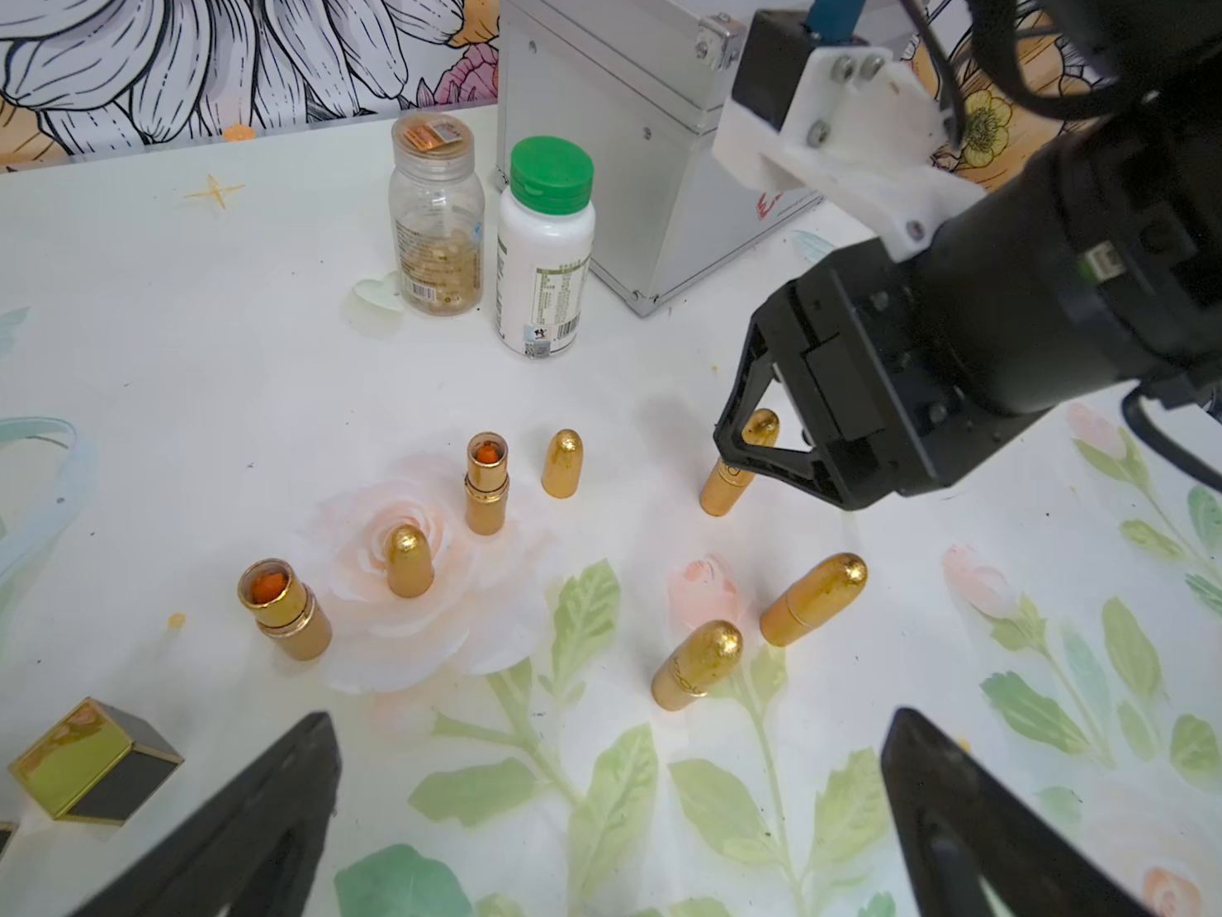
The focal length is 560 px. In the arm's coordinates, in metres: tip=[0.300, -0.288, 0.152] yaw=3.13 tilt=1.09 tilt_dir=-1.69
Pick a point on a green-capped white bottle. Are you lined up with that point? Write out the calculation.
Green-capped white bottle: at (545, 243)
Where the gripper would land if it went straight down: (547, 802)
Offset right in the image ≈ -0.021 m
Offset up in the image ≈ 0.218 m
Image right, in the arm's axes = (cos(yaw), sin(yaw)) = (cos(3.13), sin(3.13)) = (-1.000, 0.012)
Image up, in the arm's axes = (-sin(yaw), cos(yaw)) = (-0.012, -1.000)
Move = offset right * image right + offset up * image up = -0.021 * (-1.000, 0.012) + 0.218 * (-0.012, -1.000) = (0.018, -0.218) m
New position = tip + move = (0.300, -0.288) + (0.018, -0.218) = (0.318, -0.506) m
Distance to move = sqrt(0.018^2 + (-0.218)^2) = 0.219 m
Lined up (within 0.02 m)? 0.219 >= 0.02, so no
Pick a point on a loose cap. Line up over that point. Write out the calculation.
Loose cap: at (410, 561)
Where the gripper would land if it went straight down: (547, 802)
Offset right in the image ≈ -0.064 m
Offset up in the image ≈ 0.078 m
Image right, in the arm's axes = (cos(yaw), sin(yaw)) = (cos(3.13), sin(3.13)) = (-1.000, 0.012)
Image up, in the arm's axes = (-sin(yaw), cos(yaw)) = (-0.012, -1.000)
Move = offset right * image right + offset up * image up = -0.064 * (-1.000, 0.012) + 0.078 * (-0.012, -1.000) = (0.063, -0.079) m
New position = tip + move = (0.300, -0.288) + (0.063, -0.079) = (0.363, -0.367) m
Distance to move = sqrt(0.063^2 + (-0.079)^2) = 0.101 m
Lined up to begin with (within 0.02 m)? 0.101 >= 0.02, so no
